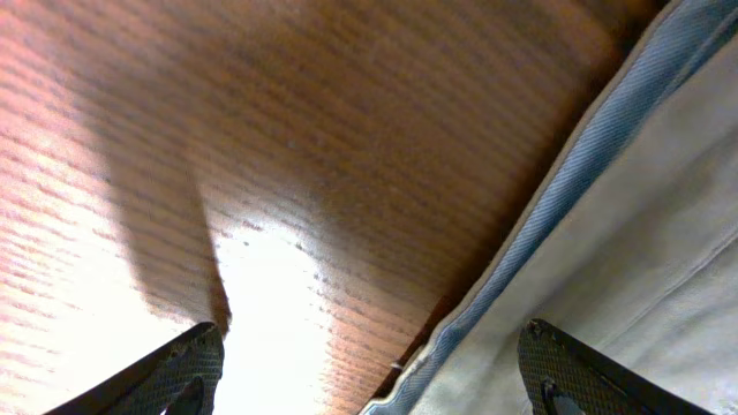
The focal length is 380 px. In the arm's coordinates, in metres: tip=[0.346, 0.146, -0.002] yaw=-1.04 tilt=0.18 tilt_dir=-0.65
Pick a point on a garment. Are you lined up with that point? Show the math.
Garment: at (687, 35)
Where the gripper would land: (361, 311)
Gap right in the picture ≈ 0.075 m
Gap up in the picture ≈ 0.073 m
Picture right, in the arm's axes = (cos(yaw), sin(yaw)) = (cos(-1.04), sin(-1.04)) = (0.506, -0.862)
Picture up, in the arm's axes = (-sin(yaw), cos(yaw)) = (0.862, 0.506)
Move = gap right × picture right + gap up × picture up = 0.075 × (0.506, -0.862) + 0.073 × (0.862, 0.506) = (0.101, -0.028) m
Goal = tip + move = (0.346, 0.146) + (0.101, -0.028) = (0.447, 0.118) m
Distance to move = √(0.101² + (-0.028)²) = 0.105 m
Lined up (within 0.02 m)? 0.105 ≥ 0.02, so no
